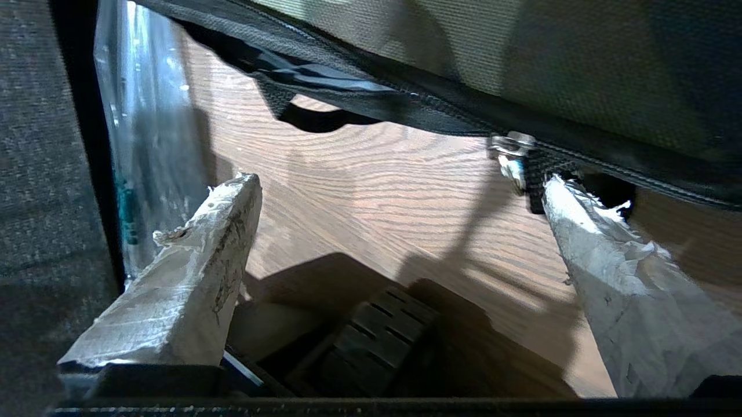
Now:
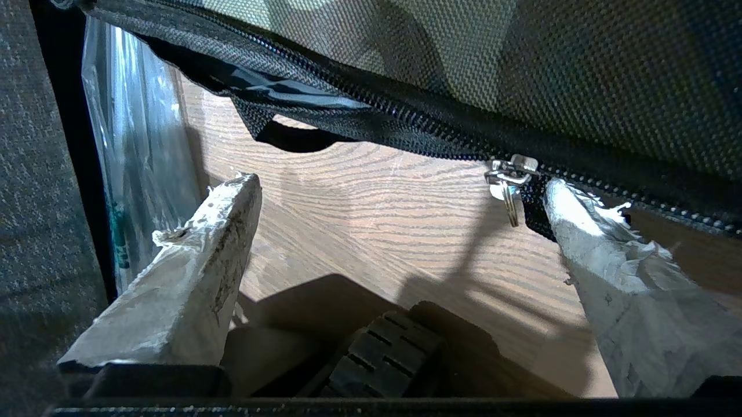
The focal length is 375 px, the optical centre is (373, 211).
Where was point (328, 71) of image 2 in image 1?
[356, 58]
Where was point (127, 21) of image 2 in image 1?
[165, 6]
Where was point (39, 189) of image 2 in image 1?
[51, 165]
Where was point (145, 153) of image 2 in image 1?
[154, 132]
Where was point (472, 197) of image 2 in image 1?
[470, 180]
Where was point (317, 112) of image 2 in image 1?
[341, 93]
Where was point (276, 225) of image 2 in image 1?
[282, 205]
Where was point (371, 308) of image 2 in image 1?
[371, 285]
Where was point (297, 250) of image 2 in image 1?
[301, 229]
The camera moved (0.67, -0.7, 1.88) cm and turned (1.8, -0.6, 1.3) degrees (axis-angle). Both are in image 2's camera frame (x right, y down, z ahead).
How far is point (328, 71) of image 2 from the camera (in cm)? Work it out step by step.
Match in image 1: (356, 58)
Lens distortion: small
Without the rotation = (356, 58) rotated by (-1.8, 0.6, -1.3) degrees = (357, 72)
Disparity in x = 357 - 328 = 29 px
Pixels from centre = 357 - 373 = -16 px
Depth = (focal length · move right - pixels from centre · move ahead) / disparity = (375 · 0.67 - (-16) · 1.88) / 29 = (251.25 - (-30.08)) / 29 = 281.33 / 29 = 9.7 cm
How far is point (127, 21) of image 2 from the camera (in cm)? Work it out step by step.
Match in image 1: (165, 6)
Lens distortion: small
Without the rotation = (165, 6) rotated by (-1.8, 0.6, -1.3) degrees = (169, 27)
Disparity in x = 169 - 127 = 42 px
Pixels from centre = 169 - 373 = -204 px
Depth = (focal length · move right - pixels from centre · move ahead) / disparity = (375 · 0.67 - (-204) · 1.88) / 42 = (251.25 - (-383.52)) / 42 = 634.77 / 42 = 15.1 cm
